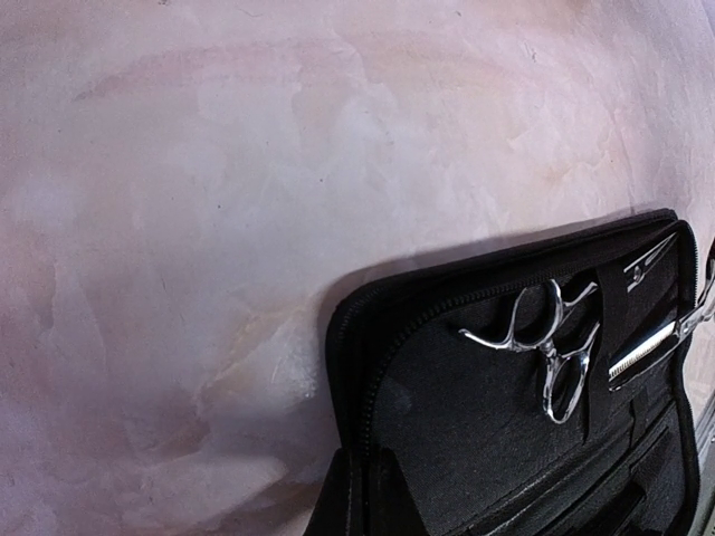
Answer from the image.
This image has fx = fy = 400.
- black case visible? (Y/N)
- Y.
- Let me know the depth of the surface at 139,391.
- Approximately 0.075 m.
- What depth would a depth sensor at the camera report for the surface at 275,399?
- Approximately 0.089 m.
